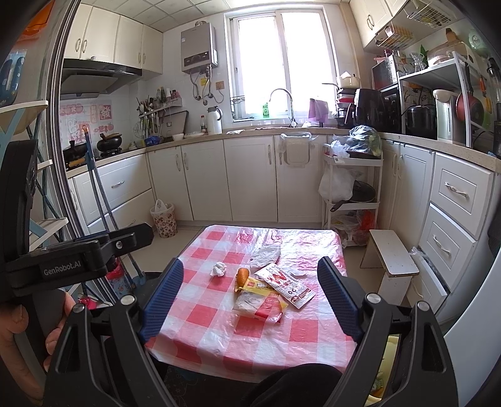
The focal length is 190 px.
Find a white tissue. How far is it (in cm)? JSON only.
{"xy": [266, 255], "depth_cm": 54.2}
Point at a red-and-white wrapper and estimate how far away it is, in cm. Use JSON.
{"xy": [294, 291], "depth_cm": 40.3}
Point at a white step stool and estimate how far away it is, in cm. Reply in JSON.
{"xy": [385, 250], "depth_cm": 72.0}
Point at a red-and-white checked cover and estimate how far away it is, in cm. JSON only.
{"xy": [202, 337], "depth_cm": 30.9}
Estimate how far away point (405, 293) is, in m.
0.61
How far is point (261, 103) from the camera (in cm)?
170.7
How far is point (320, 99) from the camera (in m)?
1.54
